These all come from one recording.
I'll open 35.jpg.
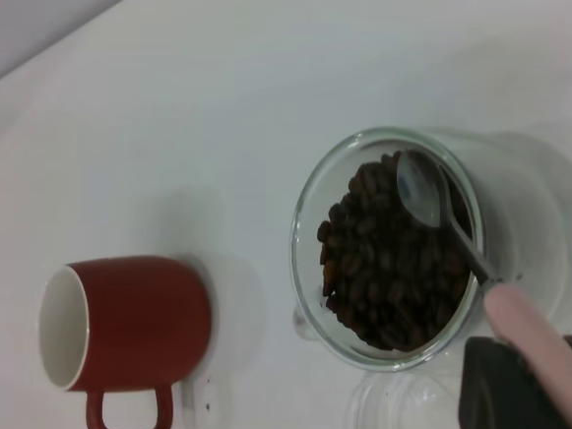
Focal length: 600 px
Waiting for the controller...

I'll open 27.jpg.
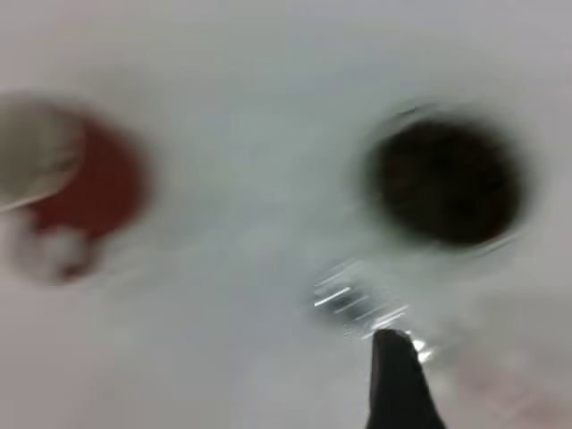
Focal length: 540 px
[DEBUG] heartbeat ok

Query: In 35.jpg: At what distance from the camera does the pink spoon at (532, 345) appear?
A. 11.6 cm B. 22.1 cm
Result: A
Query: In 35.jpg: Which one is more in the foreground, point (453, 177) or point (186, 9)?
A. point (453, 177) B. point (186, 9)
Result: A
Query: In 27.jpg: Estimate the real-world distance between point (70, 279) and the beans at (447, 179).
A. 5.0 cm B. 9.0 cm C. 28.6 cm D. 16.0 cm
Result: C
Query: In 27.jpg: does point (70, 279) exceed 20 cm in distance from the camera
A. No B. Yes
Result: B
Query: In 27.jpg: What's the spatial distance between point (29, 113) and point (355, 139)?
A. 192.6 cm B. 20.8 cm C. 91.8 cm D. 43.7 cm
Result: B
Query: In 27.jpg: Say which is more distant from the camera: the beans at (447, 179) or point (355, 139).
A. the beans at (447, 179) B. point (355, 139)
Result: B
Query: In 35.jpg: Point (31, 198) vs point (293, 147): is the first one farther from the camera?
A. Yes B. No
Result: A
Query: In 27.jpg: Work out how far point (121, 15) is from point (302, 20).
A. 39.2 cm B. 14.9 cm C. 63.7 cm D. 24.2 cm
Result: B
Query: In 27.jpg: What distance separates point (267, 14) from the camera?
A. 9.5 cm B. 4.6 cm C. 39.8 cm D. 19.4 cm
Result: C
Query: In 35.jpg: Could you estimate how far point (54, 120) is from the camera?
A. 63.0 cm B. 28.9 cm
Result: A
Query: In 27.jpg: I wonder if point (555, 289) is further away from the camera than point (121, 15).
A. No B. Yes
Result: A
